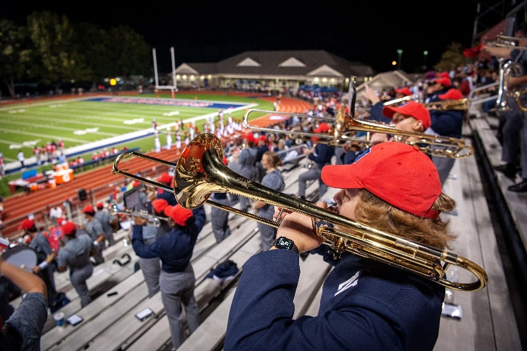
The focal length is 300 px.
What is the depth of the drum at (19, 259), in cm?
265.6
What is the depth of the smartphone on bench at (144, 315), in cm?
405.9
